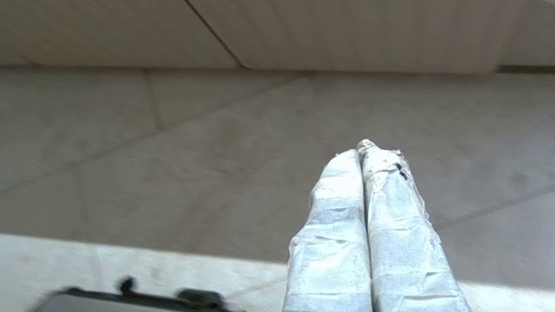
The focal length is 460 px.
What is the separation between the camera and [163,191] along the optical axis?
35.51 inches

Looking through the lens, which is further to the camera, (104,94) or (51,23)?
(104,94)

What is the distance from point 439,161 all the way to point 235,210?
0.374m

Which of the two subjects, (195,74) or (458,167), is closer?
(458,167)

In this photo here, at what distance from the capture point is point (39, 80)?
3.420ft

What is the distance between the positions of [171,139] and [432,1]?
0.558 m

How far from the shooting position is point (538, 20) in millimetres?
583

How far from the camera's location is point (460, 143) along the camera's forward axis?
0.767 metres

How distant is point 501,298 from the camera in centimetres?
69.3

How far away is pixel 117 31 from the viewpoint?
2.553 feet

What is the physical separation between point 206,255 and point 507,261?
0.520m

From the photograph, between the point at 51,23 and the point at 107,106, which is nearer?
the point at 51,23

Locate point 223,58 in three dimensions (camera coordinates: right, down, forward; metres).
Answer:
(-0.090, -0.167, 0.820)

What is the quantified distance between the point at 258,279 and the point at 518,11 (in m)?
0.577

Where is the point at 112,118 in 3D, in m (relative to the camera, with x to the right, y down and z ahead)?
(-0.329, -0.074, 0.972)

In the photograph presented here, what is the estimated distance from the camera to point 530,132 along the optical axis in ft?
2.428

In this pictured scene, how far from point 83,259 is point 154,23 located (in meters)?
0.480

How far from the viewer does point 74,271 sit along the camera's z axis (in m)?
0.917

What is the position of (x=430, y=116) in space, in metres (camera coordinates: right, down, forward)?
(0.269, -0.070, 0.793)

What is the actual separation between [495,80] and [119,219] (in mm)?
741

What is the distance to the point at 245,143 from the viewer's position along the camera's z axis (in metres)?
0.878
